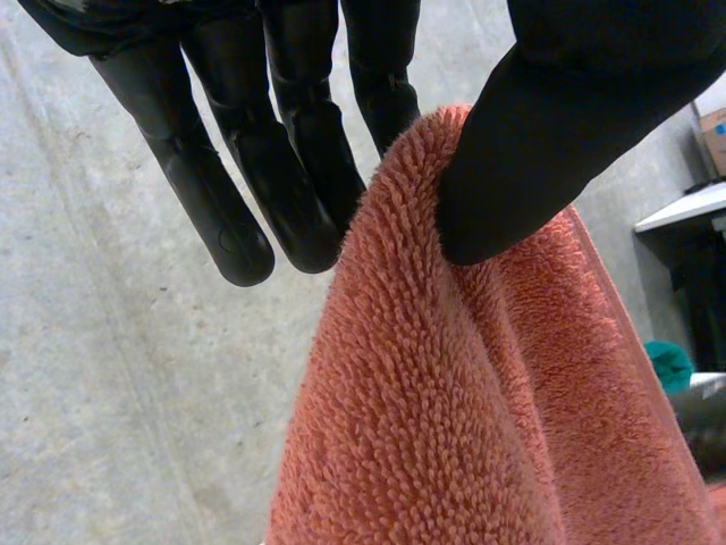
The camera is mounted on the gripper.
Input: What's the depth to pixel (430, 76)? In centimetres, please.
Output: 115.3
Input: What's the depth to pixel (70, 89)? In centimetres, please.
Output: 67.7
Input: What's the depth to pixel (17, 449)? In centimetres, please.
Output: 55.8
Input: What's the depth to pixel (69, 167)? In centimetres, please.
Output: 65.5
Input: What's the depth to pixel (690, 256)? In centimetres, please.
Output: 168.1
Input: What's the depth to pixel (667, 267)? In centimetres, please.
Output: 161.4
